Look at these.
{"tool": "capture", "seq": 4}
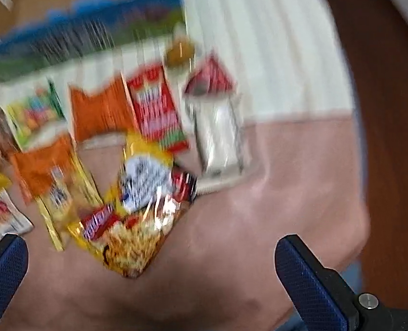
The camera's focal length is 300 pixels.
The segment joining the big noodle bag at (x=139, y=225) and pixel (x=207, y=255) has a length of 8.7 centimeters.
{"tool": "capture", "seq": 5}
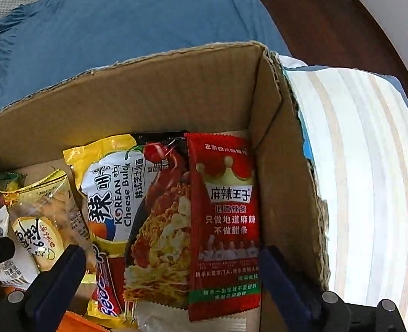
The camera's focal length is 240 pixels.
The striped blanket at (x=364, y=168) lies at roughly 17.7 centimeters from the camera.
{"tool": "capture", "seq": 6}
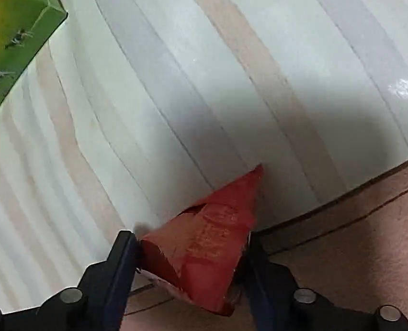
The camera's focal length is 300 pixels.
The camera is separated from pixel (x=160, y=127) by 12.1 centimeters.
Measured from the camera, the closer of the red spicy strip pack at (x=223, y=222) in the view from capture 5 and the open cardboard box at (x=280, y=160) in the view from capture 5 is the open cardboard box.
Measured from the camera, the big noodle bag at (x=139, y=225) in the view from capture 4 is 32.4 centimeters away.
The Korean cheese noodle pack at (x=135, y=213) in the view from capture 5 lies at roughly 15.5 centimeters from the camera.
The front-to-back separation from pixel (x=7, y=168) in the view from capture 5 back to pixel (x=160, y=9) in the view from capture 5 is 46.8 centimeters.
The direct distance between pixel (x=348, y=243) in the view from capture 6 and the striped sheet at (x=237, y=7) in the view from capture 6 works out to 10.6 centimeters.
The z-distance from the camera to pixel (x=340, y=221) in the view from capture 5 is 17.1 centimeters.
